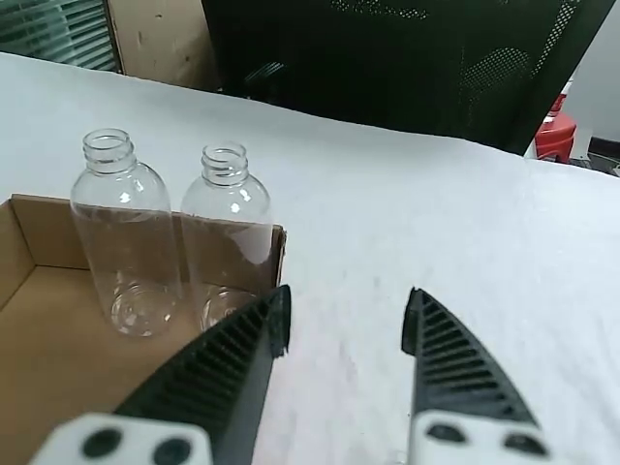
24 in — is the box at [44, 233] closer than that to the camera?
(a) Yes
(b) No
(a) Yes
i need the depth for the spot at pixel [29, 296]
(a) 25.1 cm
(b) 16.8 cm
(a) 25.1 cm
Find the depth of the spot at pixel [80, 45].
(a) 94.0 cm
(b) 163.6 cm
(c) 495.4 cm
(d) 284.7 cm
(a) 94.0 cm
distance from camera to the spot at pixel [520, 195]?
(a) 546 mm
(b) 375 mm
(b) 375 mm
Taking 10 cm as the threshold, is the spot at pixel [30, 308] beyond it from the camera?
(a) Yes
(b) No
(a) Yes
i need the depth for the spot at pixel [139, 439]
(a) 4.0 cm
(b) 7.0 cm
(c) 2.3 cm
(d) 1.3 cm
(b) 7.0 cm
